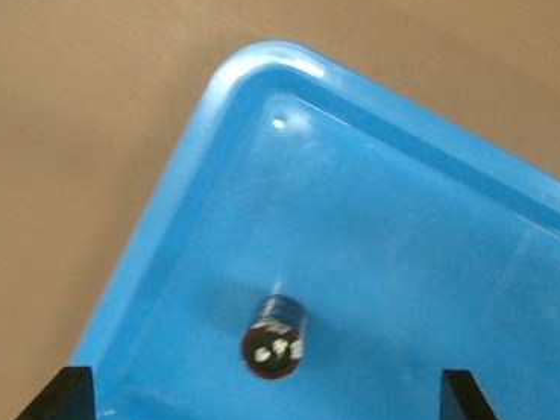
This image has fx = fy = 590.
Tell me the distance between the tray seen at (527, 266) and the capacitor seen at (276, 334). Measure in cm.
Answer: 14.4 cm.
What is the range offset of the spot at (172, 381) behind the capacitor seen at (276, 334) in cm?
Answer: 5.9 cm.
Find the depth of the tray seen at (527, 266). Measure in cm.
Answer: 31.9 cm.
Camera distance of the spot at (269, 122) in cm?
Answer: 32.1 cm.
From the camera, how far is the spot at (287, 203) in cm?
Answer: 32.6 cm.
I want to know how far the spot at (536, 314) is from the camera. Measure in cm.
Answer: 32.3 cm.
